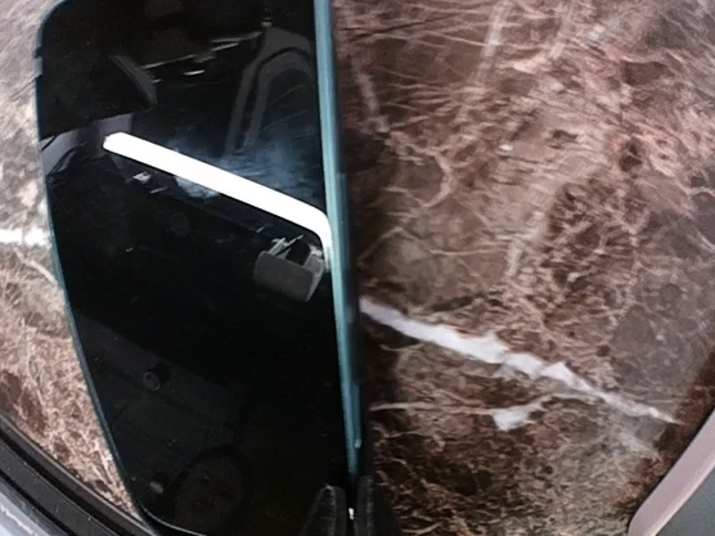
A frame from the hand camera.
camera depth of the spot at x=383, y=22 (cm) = 8.6
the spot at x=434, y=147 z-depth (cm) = 8.9
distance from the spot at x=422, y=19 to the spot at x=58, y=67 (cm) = 8.1
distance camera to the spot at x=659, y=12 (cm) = 7.3
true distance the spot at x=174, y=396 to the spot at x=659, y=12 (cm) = 14.4
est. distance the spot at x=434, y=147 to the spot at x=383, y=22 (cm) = 3.0
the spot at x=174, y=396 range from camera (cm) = 9.4
